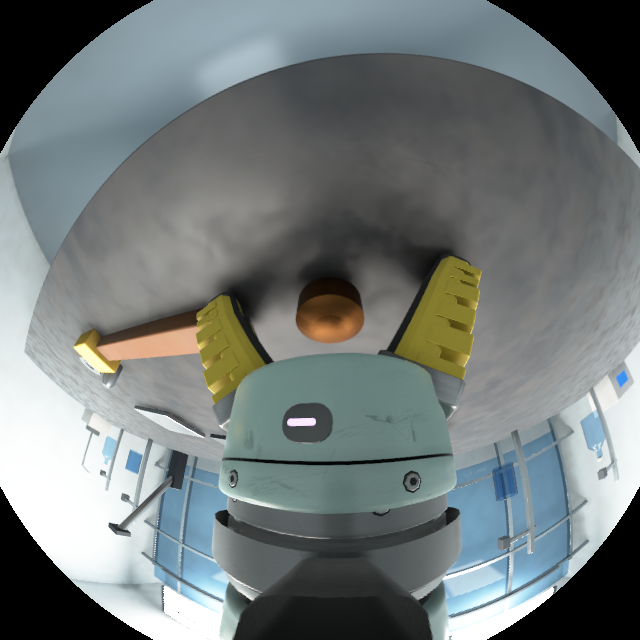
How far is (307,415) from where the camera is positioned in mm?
37

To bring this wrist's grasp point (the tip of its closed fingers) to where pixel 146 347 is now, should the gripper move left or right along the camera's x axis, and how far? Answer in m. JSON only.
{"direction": "left", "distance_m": 0.148}

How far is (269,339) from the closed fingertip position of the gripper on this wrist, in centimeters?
6.0

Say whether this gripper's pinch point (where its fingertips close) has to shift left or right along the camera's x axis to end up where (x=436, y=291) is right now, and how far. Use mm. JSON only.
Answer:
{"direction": "right", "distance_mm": 38}

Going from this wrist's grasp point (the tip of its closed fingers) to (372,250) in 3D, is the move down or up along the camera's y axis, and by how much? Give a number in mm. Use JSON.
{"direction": "up", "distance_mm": 19}

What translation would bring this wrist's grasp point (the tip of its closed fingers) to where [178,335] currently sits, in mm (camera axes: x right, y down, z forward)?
(-101, 25, 5)

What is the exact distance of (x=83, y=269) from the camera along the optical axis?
0.100 m

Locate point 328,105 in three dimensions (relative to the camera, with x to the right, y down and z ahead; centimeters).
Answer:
(0.3, -8.1, 5.3)

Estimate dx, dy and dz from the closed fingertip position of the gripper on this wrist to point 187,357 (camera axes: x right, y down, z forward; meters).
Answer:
(-0.130, 0.049, 0.056)

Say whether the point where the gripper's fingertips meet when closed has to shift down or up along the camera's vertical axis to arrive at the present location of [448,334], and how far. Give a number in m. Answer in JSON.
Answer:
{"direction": "down", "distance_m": 0.019}

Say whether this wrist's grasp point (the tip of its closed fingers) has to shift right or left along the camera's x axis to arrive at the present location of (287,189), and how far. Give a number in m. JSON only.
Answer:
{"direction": "left", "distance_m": 0.021}

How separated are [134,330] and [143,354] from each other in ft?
0.074

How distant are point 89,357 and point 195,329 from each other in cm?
21.6

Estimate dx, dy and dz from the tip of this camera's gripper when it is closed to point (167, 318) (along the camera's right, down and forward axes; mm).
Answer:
(-119, 14, 15)

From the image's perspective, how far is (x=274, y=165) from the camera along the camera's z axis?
0.072 m

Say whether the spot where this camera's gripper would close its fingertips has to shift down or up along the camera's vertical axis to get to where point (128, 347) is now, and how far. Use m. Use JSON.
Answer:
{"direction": "down", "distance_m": 0.039}

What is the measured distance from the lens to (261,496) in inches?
1.13

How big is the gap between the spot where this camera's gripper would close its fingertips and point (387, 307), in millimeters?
34

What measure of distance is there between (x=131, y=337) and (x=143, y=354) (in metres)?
0.020

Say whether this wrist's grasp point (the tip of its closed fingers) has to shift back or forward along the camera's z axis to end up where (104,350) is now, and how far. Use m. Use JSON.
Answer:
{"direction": "forward", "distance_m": 0.033}
